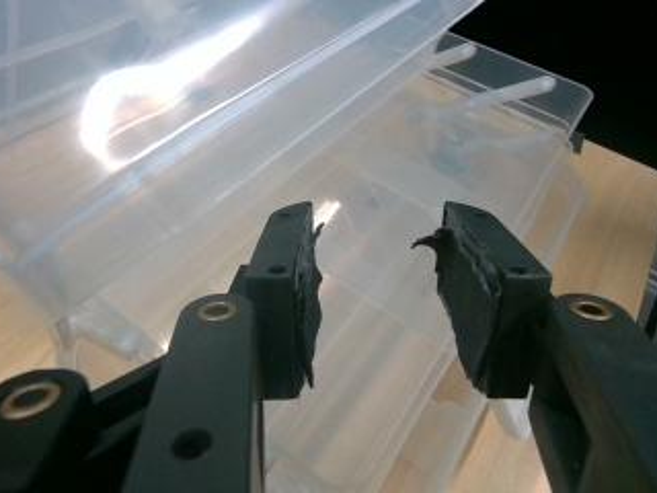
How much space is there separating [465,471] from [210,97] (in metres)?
0.301

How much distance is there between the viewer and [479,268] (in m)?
0.087

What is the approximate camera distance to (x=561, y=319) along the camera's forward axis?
0.071 metres

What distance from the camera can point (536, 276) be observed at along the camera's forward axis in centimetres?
7.7

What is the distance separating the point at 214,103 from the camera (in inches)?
12.09

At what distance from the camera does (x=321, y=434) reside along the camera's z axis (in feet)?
0.958

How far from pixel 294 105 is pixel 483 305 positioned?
0.270 m

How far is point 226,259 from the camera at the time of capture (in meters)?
0.373

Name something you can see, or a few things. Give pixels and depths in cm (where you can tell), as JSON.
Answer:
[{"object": "lid", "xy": [167, 114]}, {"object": "box", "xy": [395, 339], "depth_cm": 33.9}]

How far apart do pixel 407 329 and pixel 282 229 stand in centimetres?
26.5

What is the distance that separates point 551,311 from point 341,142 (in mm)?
429

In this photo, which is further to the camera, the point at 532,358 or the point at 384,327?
the point at 384,327

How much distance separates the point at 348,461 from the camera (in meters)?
0.283

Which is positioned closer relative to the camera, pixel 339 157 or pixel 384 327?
pixel 384 327

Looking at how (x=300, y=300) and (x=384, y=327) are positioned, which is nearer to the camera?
(x=300, y=300)

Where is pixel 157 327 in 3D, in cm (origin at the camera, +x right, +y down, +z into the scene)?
(-12.6, 6.0, 33.3)

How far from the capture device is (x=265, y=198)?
1.382 ft

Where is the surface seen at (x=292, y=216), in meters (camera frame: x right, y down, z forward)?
(-0.009, -0.007, 0.110)
